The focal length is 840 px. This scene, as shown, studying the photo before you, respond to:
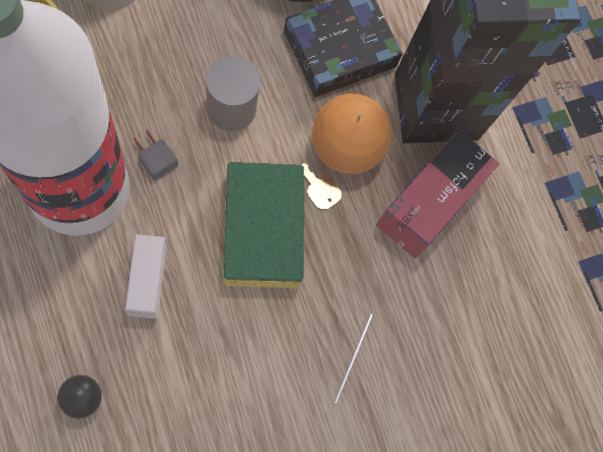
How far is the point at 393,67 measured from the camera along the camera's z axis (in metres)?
0.786

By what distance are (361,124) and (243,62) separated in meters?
0.114

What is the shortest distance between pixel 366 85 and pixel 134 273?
0.914 feet

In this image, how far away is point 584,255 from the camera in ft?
5.308

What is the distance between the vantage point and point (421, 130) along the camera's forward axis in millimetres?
740

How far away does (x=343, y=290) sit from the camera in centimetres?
72.6

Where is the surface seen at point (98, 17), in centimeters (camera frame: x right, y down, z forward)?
(-18.7, -19.2, 77.0)

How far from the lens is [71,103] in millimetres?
494

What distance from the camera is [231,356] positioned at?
0.700 metres

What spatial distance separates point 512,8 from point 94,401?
1.391ft

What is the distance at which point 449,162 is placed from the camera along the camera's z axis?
2.345ft

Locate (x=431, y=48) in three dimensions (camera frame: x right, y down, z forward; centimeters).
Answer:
(10.2, -14.0, 66.4)

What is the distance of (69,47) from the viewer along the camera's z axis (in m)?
0.485

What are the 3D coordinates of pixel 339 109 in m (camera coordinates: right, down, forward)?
(0.032, -0.098, 0.705)

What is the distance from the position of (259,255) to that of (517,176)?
256mm

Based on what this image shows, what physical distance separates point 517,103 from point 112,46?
3.643 ft

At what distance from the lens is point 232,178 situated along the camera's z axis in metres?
0.706
